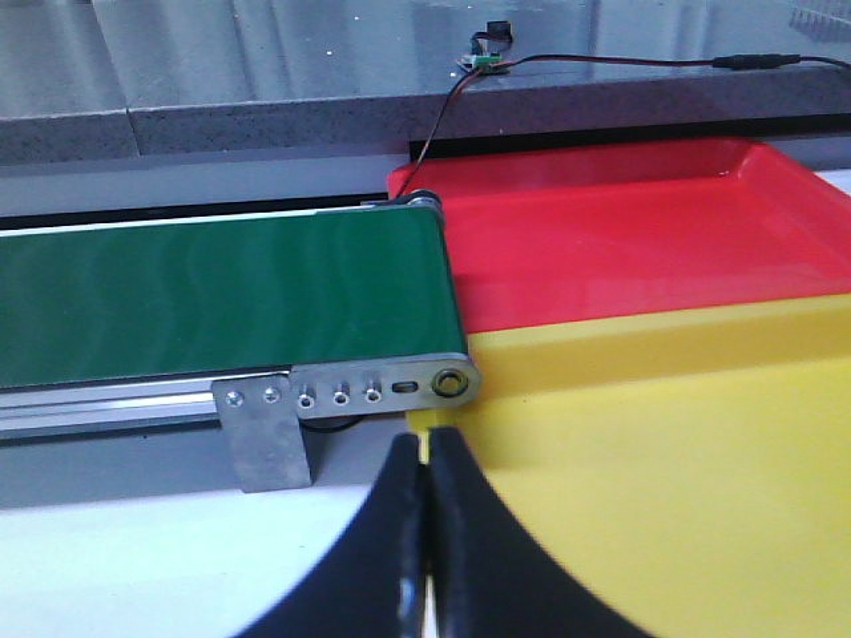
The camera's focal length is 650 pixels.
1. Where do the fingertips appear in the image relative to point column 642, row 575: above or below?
Above.
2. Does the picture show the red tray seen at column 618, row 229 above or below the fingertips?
Above.
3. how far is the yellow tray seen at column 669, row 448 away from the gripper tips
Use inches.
9.3 in.
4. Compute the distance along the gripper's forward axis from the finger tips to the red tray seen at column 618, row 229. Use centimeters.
40.6 cm.
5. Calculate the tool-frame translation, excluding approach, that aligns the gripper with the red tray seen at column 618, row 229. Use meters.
Right: 0.149 m, then down: 0.055 m.
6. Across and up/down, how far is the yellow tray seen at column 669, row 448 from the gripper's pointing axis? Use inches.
Right: 4.6 in, then down: 4.2 in.
